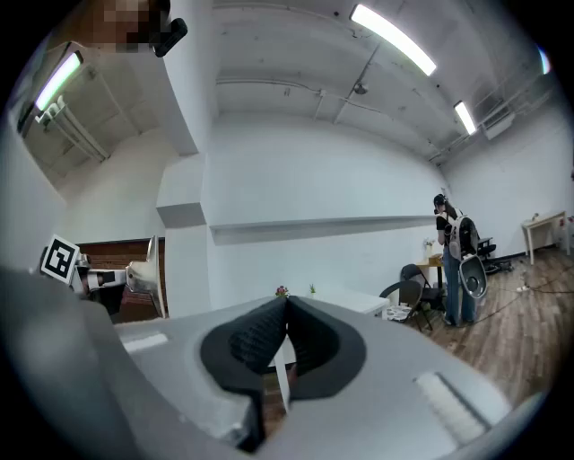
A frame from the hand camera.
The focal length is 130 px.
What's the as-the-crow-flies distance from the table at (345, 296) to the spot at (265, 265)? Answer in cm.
Best guess: 77.2 centimeters.
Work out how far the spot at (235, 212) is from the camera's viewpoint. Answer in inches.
45.0 inches.
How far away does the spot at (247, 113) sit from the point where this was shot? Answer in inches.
Maybe 59.4 inches.
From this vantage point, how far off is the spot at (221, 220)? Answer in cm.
Maybe 110.5 centimeters.
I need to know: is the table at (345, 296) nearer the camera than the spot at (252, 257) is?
yes
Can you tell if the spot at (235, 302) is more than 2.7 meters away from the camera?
no
